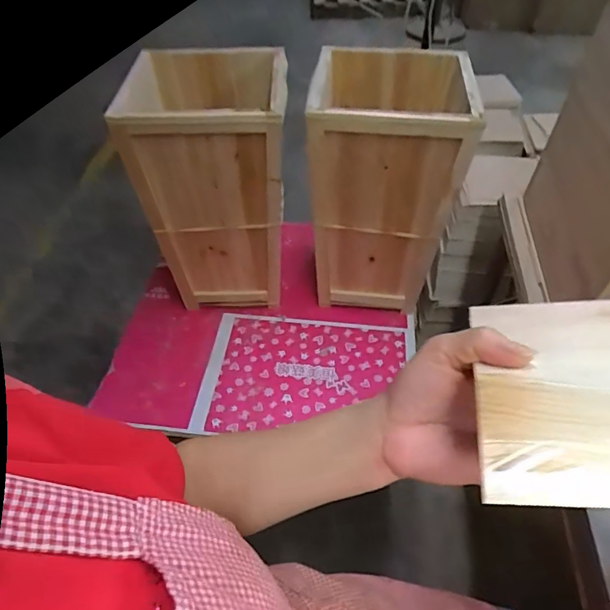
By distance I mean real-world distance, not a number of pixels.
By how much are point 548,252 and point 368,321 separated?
14.54 inches

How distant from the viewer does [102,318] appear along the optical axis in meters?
1.505

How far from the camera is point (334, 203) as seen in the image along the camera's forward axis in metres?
0.846

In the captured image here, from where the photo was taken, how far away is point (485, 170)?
1.004 meters

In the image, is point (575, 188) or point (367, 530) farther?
point (367, 530)

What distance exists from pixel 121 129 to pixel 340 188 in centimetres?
36.5

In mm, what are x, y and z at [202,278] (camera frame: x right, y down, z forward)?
(-206, -54, 909)

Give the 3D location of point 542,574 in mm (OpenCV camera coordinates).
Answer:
(524, 595, 992)

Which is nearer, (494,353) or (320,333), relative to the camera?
(494,353)

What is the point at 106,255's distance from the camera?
1763mm

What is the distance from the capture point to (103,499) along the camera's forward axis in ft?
0.766

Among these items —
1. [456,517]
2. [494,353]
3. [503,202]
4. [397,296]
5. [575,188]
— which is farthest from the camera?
[456,517]

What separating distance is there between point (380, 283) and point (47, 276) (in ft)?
3.874

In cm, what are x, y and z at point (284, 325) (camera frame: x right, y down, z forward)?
(-4.5, 4.5, 96.9)

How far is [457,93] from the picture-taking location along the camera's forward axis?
2.781ft

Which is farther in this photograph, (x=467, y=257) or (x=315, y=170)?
(x=467, y=257)

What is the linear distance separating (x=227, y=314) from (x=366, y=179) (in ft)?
1.365

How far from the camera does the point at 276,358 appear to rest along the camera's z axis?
908 mm

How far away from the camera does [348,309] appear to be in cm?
98.5

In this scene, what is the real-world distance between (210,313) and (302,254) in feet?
0.834

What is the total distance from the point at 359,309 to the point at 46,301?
1.139m

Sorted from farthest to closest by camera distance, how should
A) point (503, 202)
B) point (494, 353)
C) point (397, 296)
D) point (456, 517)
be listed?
1. point (456, 517)
2. point (397, 296)
3. point (503, 202)
4. point (494, 353)

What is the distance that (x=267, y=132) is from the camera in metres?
0.656
